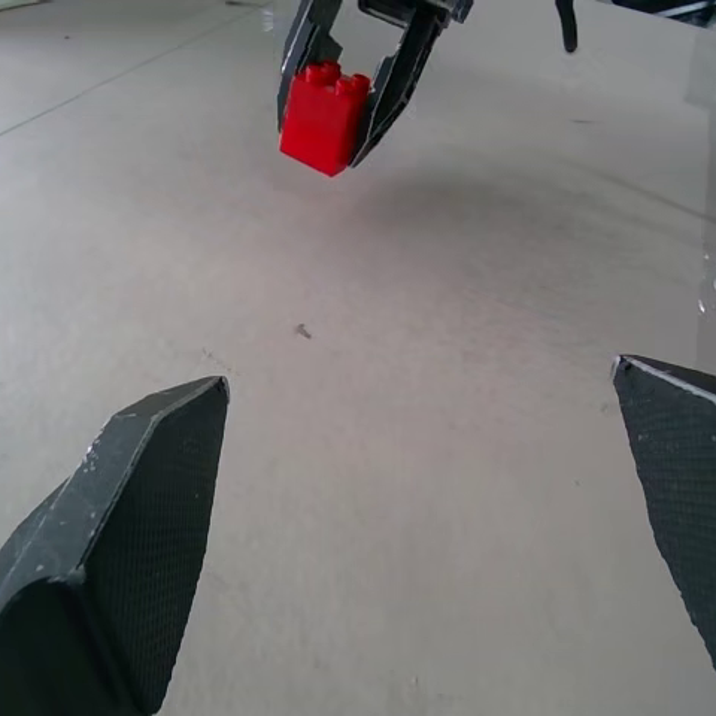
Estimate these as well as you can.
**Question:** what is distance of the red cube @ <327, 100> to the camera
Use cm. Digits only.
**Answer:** 25.2

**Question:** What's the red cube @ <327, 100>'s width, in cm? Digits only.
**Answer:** 3.2

